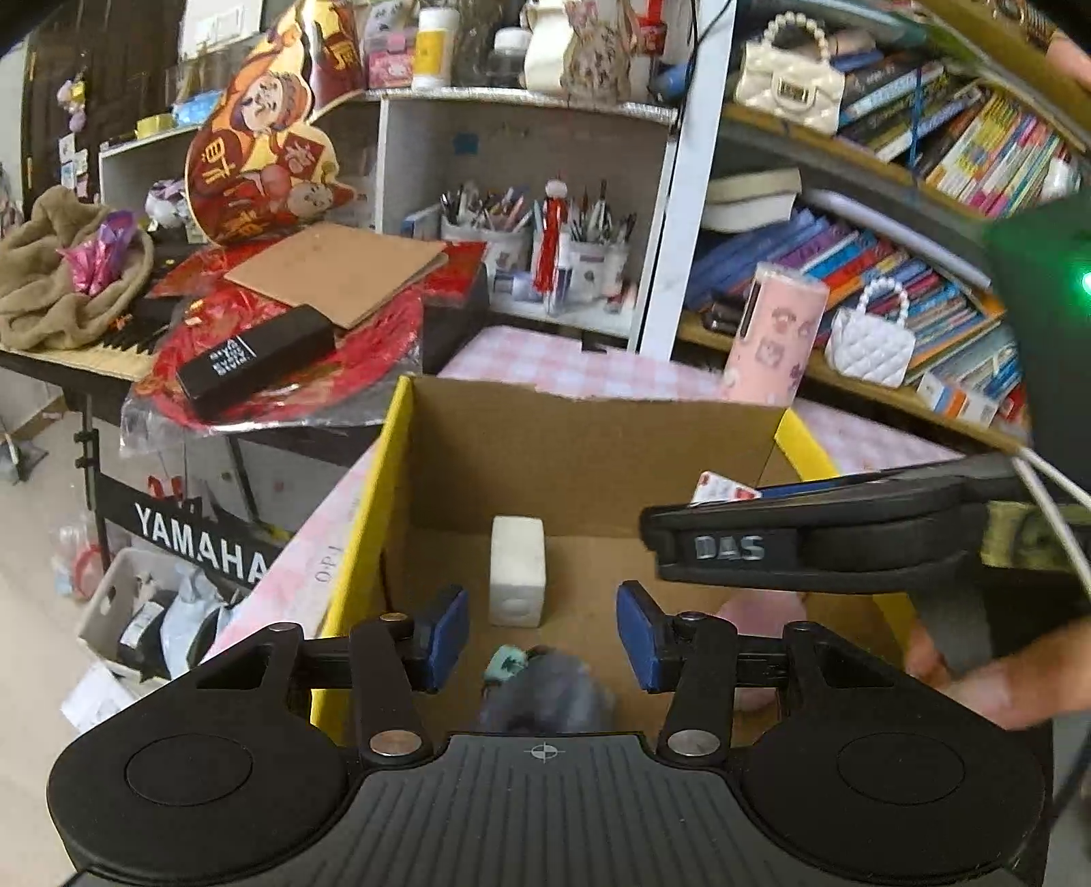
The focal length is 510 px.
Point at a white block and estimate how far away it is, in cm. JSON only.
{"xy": [517, 568], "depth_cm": 27.5}
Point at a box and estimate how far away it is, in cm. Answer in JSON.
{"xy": [464, 454], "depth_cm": 30.3}
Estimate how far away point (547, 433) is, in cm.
30.0
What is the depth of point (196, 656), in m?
0.638
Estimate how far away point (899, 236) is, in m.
0.504
